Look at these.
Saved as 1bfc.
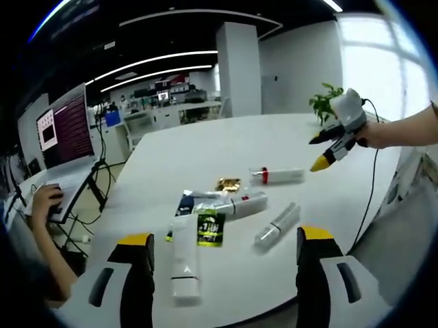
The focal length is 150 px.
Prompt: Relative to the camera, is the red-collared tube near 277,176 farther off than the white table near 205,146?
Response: No.

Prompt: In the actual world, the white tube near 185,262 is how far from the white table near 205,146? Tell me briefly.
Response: Looks like 0.543m.

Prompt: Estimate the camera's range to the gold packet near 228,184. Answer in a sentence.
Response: I'd estimate 0.413m.

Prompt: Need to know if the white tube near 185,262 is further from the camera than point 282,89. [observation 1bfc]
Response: No.

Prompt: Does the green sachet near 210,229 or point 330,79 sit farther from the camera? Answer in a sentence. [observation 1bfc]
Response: That would be point 330,79.

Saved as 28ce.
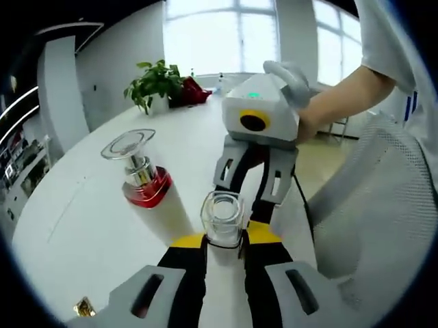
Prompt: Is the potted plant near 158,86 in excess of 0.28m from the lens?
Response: Yes.

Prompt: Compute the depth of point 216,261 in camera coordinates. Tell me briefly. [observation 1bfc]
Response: Roughly 0.216m.

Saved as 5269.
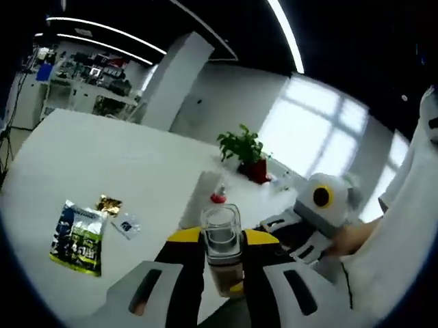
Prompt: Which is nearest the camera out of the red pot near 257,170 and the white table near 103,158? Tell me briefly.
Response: Closer: the white table

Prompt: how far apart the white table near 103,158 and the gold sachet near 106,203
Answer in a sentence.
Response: I'd say 0.237m.

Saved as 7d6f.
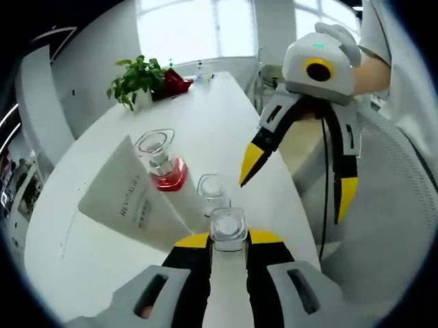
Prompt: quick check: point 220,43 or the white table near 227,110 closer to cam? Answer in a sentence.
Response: The white table near 227,110 is closer to the camera.

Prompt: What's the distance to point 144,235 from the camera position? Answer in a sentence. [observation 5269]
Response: The depth is 0.268m.

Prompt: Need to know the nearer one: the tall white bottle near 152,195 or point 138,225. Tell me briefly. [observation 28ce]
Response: The tall white bottle near 152,195, it seems.

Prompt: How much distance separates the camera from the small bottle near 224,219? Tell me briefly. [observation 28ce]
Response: About 0.090m from the camera.

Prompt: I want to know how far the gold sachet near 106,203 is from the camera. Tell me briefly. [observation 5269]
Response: Roughly 0.271m from the viewpoint.

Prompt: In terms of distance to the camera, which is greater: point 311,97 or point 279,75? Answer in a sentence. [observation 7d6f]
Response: That's point 279,75.

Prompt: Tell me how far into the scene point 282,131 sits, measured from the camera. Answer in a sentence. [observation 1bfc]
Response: It's roughly 0.812m from the lens.

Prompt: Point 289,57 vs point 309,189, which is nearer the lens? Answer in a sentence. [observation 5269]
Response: Point 309,189 is in front.

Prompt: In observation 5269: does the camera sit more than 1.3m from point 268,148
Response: Yes.

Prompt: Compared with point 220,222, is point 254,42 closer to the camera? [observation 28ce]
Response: No.

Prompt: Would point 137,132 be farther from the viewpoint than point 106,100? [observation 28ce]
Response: No.

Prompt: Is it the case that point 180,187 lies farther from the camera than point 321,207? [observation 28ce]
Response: Yes.

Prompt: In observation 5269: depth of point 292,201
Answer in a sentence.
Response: It's 1.147m away.

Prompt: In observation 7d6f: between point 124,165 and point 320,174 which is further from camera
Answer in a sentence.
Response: Point 320,174 lies farther out.

